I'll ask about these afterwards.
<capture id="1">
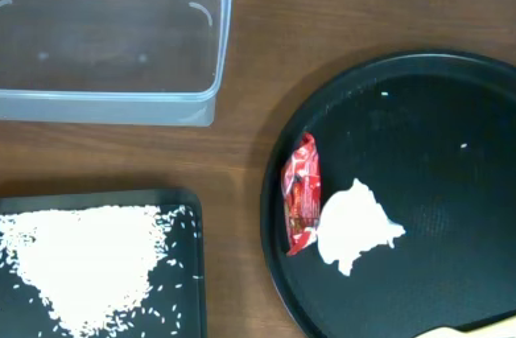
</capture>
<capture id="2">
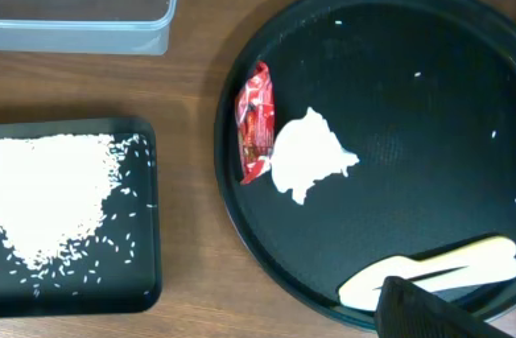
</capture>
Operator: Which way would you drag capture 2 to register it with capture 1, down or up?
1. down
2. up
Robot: 1.
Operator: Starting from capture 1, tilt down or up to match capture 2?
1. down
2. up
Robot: 1.
